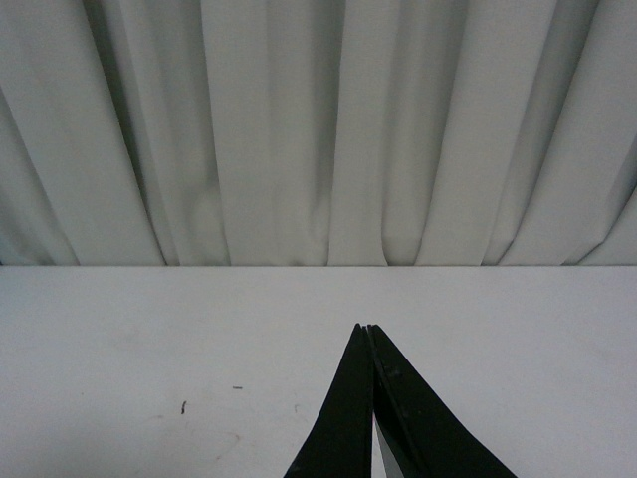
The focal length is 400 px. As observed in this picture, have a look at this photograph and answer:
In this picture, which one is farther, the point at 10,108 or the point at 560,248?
the point at 560,248

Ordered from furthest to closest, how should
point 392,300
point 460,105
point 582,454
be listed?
1. point 392,300
2. point 460,105
3. point 582,454

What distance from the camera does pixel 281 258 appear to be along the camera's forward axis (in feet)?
1.889

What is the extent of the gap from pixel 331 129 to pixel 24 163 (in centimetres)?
39.5

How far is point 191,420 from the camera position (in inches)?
14.89

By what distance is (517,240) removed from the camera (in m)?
0.552

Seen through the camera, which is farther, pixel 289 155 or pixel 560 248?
pixel 560 248

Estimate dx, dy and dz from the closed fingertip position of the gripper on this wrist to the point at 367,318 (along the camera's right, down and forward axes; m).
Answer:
(0.054, 0.071, 0.399)

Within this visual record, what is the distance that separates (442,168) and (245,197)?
244mm

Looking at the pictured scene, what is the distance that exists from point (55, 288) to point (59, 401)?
218 millimetres

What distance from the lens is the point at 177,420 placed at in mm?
379

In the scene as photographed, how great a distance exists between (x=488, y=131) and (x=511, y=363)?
0.259m

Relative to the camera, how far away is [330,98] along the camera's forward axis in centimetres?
44.3

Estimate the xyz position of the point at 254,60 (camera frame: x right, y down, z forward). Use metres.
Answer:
(-0.066, -0.188, 0.404)

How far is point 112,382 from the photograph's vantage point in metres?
0.418

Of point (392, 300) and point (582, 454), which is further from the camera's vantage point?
point (392, 300)

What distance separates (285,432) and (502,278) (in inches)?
14.81

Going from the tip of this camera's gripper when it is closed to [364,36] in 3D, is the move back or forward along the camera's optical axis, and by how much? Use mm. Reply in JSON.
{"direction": "forward", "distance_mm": 282}

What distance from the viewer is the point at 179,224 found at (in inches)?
21.30

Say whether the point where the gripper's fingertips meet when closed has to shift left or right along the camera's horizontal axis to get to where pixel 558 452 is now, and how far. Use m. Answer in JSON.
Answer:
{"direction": "right", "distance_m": 0.205}

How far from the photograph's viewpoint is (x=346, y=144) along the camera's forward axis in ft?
1.476

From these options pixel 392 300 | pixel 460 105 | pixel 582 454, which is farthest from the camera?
pixel 392 300

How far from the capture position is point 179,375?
425mm

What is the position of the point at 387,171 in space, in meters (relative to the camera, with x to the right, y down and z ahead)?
(0.085, -0.089, 0.488)

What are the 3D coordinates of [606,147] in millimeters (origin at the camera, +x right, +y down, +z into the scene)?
(330, -110, 450)

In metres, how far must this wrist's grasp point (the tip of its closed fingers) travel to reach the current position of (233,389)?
0.347

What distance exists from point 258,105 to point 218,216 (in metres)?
0.175
